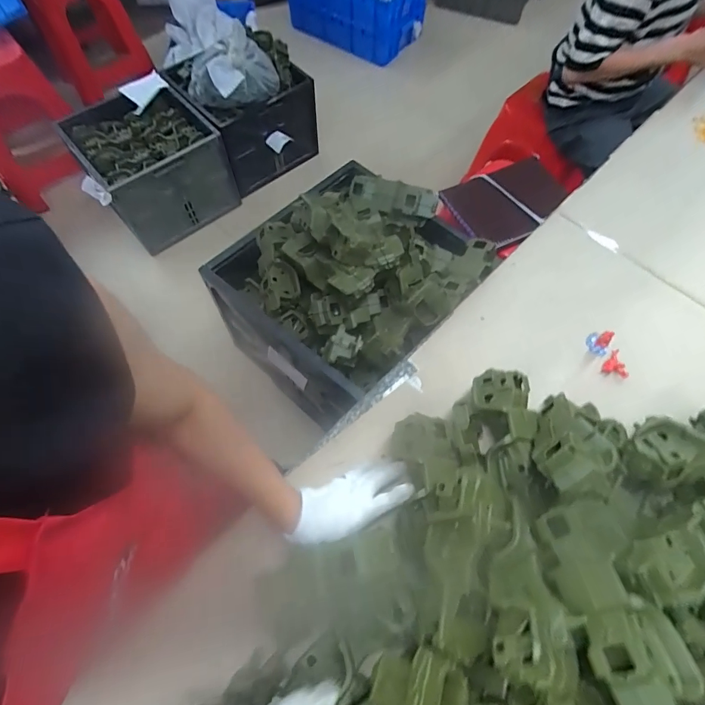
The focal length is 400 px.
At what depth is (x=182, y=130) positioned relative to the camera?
1.467m

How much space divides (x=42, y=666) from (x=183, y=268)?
1.643m

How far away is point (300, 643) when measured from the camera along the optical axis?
0.454 meters

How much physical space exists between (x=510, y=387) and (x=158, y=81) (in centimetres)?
175.8

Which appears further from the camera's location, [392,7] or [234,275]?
[392,7]

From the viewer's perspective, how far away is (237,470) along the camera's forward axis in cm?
43.4

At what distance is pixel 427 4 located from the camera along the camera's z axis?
6.704ft

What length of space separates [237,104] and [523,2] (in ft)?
5.851

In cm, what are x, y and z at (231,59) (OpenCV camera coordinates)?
(-42.8, -103.9, 141.9)

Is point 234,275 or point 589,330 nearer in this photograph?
point 589,330

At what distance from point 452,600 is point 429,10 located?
2.601 metres

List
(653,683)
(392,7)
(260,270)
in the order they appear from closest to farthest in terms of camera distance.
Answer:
(653,683)
(260,270)
(392,7)

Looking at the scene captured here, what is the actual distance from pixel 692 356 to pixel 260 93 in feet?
4.899

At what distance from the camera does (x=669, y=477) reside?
0.466m

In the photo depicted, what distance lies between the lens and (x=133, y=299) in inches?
65.53

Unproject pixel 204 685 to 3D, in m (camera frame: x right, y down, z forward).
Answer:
(-0.164, 0.369, 0.444)

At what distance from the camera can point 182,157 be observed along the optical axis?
137.7 centimetres

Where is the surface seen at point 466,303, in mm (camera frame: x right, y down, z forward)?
(191, -82, 674)

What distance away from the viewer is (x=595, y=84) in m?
1.008

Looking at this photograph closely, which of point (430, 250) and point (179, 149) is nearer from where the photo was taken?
point (430, 250)

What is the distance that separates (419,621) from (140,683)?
0.319 m

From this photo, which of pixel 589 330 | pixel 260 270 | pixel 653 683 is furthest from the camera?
pixel 260 270

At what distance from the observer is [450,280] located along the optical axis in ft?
2.395
